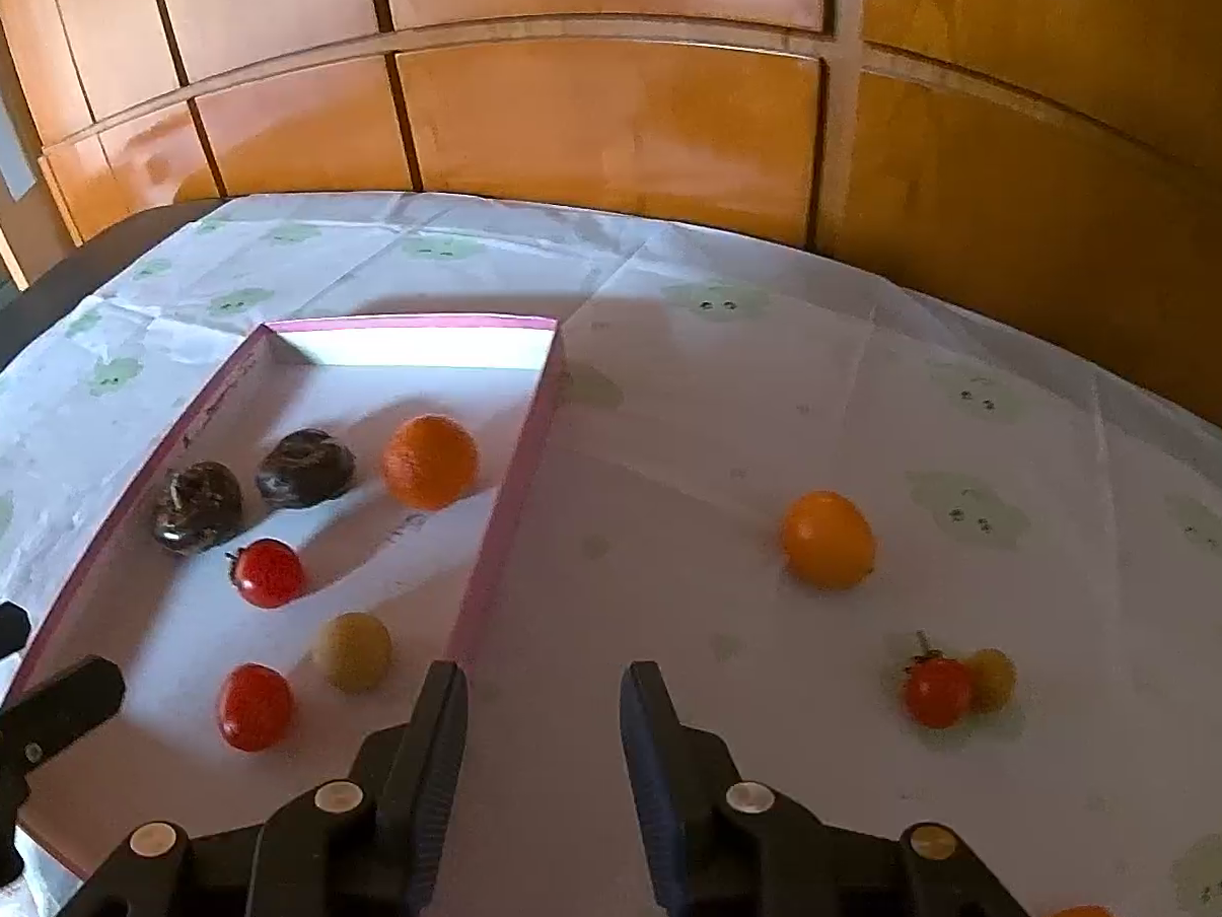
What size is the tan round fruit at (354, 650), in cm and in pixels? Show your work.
Physical size: about 2.7 cm
Opposite edges: (329, 619), (379, 682)
Size in the image = sqrt((379 - 329)^2 + (682 - 619)^2) = 80 px
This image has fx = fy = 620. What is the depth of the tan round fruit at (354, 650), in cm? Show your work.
Depth = focal length * physical size / size in the image = 620 * 2.7 / 80 = 20.9 cm
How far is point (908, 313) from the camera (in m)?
0.332
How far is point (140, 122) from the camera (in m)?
0.656
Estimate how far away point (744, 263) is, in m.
0.374
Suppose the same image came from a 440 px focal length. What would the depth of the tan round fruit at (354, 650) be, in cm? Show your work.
Depth = focal length * physical size / size in the image = 440 * 2.7 / 80 = 14.8 cm
